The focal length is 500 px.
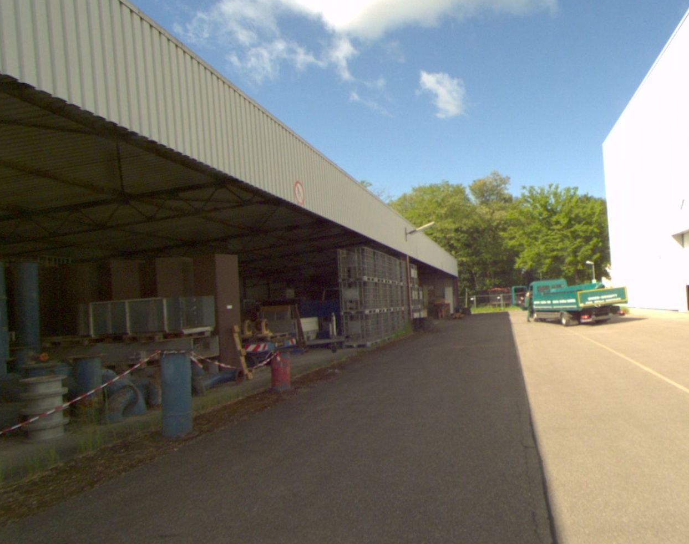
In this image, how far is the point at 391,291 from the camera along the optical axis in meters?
20.8

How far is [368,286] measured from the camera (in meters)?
18.1

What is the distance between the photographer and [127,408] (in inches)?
326

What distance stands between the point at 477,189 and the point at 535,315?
1683 inches

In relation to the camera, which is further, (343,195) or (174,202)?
(174,202)

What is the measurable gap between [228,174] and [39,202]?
29.5 ft

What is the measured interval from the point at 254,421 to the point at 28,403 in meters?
2.87

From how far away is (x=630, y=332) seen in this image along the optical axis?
17649mm

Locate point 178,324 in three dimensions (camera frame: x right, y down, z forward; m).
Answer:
(-2.71, 0.94, 10.16)

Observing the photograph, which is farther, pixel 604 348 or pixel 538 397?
pixel 604 348

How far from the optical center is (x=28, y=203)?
1676 cm

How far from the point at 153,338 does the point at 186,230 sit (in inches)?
498

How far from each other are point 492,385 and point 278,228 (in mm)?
16188

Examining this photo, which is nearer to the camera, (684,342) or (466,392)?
(466,392)

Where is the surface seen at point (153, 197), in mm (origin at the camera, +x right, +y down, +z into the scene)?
(-4866, -2034, 16369)

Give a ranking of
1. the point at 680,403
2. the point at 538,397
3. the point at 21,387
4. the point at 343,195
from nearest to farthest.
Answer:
the point at 680,403, the point at 538,397, the point at 21,387, the point at 343,195

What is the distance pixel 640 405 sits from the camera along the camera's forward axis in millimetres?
6583

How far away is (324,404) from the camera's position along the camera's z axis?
8.88 metres

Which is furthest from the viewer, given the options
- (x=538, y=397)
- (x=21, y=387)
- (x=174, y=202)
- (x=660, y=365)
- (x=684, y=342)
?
(x=174, y=202)

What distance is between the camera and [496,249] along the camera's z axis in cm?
6753

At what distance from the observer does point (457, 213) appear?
66.1 metres

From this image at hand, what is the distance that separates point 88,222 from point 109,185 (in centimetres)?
442

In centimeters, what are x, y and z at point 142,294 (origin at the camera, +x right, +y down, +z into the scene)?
(-403, 51, 1264)
